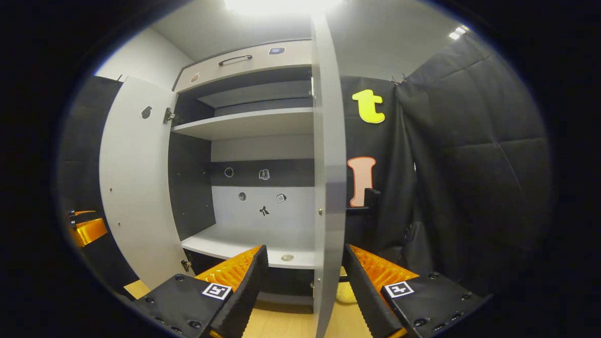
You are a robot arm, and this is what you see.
the surface at x=228, y=292 camera depth ... 59 mm
the surface at x=297, y=161 depth (from camera) ... 622 mm
camera range to the surface at x=241, y=273 ... 90 mm
depth of the surface at x=250, y=287 ... 81 mm
depth order the surface at x=196, y=183 vs the surface at x=408, y=98 - farther ... The surface at x=408, y=98
the surface at x=298, y=184 z-depth ... 616 mm
